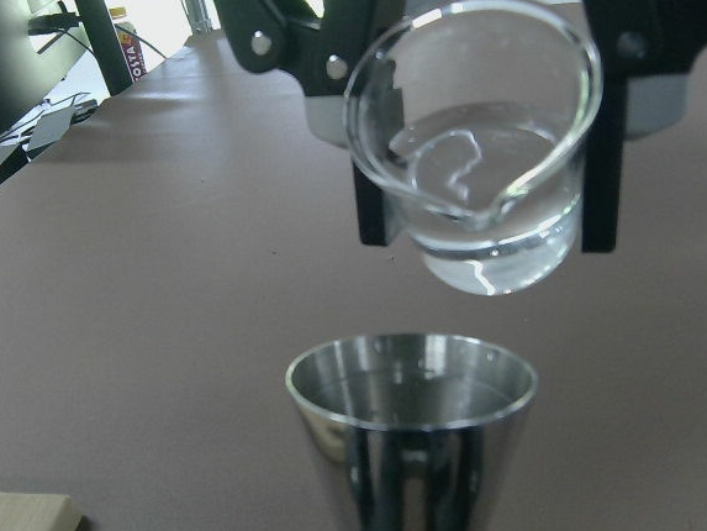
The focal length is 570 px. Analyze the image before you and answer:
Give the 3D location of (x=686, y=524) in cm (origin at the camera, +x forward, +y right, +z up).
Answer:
(24.4, 14.2, -11.1)

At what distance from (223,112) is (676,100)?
69.3 cm

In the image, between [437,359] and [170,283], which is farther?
[170,283]

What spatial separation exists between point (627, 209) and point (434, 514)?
41.0 centimetres

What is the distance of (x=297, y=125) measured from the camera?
676mm

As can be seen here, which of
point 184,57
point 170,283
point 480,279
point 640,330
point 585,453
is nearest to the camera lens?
point 480,279

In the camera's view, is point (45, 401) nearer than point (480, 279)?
No

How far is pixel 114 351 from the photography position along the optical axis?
378mm

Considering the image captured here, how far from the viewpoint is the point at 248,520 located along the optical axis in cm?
26.9

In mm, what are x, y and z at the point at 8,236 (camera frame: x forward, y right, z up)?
(525, -315, 27)

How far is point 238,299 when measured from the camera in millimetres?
410

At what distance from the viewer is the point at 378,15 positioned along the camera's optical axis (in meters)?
0.117

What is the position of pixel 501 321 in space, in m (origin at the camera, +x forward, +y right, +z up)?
(0.360, 0.093, -0.035)

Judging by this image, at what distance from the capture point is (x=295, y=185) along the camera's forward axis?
21.53 inches

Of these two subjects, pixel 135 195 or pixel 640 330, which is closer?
pixel 640 330

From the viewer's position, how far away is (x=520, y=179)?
0.380 ft

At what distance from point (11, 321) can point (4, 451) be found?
129 mm

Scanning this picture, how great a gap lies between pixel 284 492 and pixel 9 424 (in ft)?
0.578

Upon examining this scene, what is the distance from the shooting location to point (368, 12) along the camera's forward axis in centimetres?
11.6

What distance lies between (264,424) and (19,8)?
72.7 cm

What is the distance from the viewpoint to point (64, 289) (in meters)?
0.445

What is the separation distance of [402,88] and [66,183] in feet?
1.915

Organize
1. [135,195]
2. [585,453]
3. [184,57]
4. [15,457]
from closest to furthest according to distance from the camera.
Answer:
1. [585,453]
2. [15,457]
3. [135,195]
4. [184,57]
